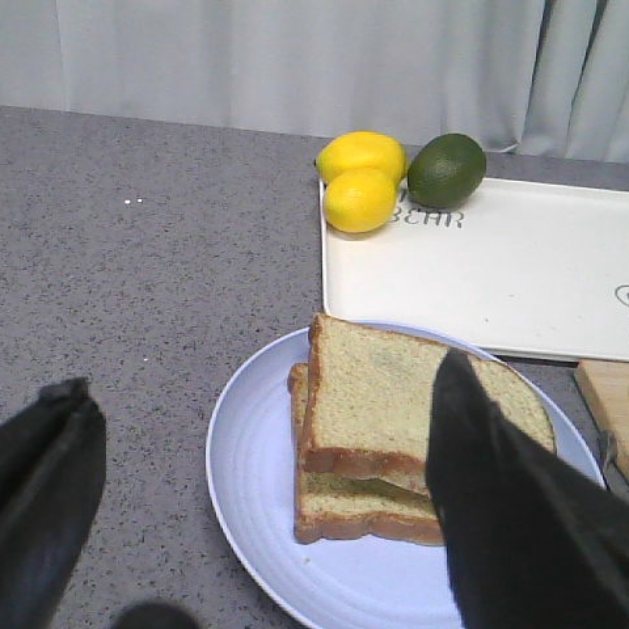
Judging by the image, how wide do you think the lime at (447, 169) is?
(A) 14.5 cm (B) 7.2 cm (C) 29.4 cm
B
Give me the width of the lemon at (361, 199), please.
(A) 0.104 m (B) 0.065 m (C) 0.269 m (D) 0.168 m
B
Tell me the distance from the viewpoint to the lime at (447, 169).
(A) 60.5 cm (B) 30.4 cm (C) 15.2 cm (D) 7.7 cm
A
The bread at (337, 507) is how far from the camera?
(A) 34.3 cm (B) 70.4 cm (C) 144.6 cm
A
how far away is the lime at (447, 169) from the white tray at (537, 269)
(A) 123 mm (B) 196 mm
A
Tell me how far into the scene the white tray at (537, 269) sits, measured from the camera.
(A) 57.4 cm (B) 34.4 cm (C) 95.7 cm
A
